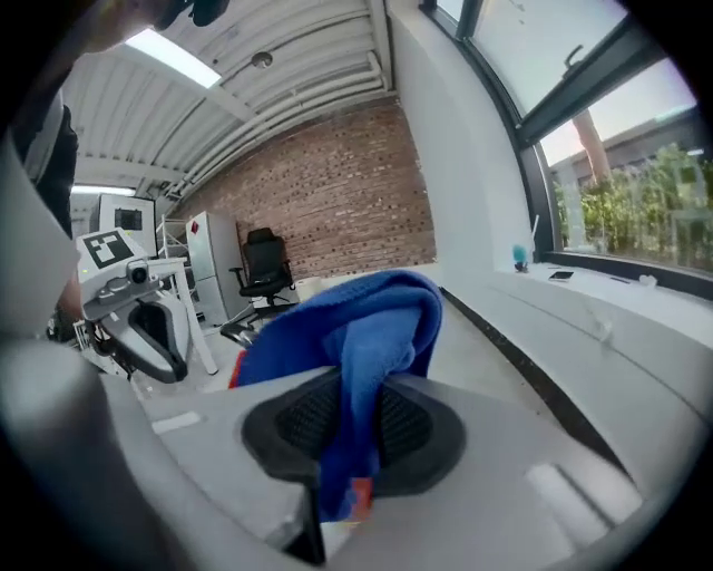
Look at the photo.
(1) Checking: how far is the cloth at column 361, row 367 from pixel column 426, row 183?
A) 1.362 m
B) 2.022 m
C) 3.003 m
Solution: B
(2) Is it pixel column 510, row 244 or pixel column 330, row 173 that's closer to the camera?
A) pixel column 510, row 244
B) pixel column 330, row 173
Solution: A
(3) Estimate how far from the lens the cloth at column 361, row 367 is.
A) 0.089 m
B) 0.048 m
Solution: A
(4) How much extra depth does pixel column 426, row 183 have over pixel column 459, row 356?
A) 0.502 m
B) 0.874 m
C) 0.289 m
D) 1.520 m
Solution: B
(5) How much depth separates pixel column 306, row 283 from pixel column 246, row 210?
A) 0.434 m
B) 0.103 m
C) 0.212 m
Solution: A
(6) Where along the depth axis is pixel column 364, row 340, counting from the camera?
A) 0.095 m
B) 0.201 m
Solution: A
